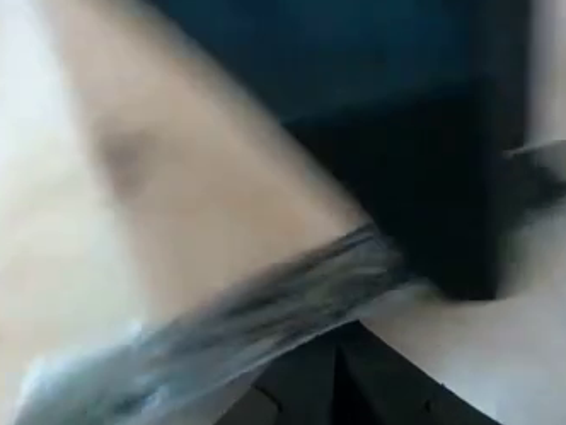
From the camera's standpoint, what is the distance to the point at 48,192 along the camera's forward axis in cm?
13.1

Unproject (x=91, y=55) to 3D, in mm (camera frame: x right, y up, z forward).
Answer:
(-52, 42, 152)

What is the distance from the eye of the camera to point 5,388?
109mm

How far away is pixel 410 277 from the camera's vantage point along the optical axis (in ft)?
0.359

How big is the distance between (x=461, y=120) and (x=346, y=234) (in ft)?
0.166

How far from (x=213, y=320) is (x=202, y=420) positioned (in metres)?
0.020

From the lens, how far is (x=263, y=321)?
109mm

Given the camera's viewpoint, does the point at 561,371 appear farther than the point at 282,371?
Yes

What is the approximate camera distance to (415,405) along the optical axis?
0.222 feet

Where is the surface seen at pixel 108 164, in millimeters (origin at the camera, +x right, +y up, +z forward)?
(-42, 11, 132)

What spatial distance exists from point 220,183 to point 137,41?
0.054 m

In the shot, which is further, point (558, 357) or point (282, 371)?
point (558, 357)

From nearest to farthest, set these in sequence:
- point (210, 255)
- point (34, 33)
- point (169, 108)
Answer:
point (210, 255) → point (169, 108) → point (34, 33)

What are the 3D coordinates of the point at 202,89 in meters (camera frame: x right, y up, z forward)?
(-0.020, 0.030, 0.140)

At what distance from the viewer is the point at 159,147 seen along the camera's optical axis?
133mm

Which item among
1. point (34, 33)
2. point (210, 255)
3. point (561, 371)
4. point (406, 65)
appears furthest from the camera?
point (34, 33)

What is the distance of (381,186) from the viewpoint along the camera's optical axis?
7.9 centimetres

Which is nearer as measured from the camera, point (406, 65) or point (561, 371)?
point (406, 65)

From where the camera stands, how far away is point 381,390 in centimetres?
7.3

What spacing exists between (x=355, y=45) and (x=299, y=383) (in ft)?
0.142

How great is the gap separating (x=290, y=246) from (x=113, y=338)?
1.61 inches

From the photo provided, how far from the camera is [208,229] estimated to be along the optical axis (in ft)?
0.396

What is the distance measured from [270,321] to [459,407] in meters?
0.048
